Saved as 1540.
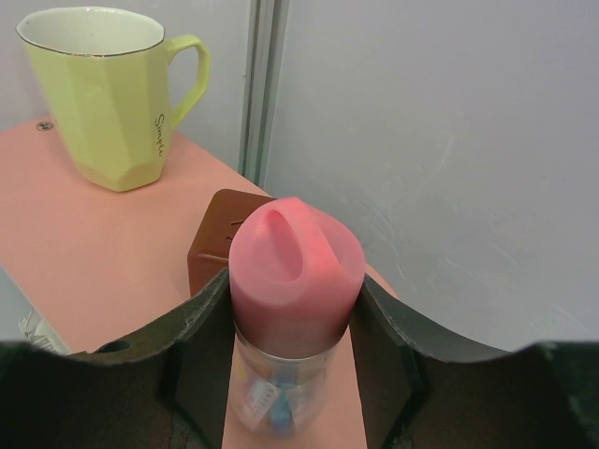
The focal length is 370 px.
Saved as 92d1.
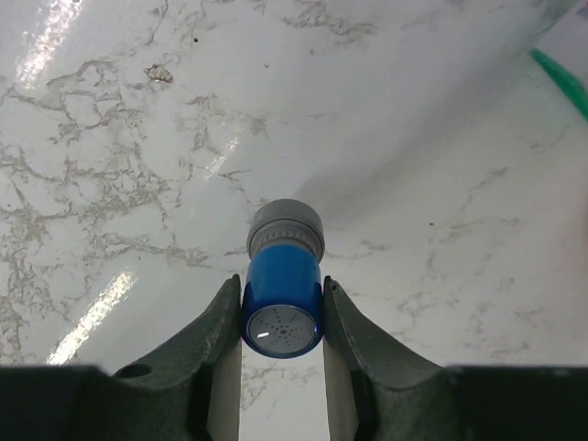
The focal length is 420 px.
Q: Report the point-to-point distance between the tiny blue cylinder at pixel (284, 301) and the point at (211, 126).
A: 11.0 centimeters
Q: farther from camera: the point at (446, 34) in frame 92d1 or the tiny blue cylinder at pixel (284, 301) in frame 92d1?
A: the point at (446, 34) in frame 92d1
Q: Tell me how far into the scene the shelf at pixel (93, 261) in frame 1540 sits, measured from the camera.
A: 23.7 centimeters
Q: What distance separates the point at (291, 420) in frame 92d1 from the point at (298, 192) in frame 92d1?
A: 17.8 centimeters
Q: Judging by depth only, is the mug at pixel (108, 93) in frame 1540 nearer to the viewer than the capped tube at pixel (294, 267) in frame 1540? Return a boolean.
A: false
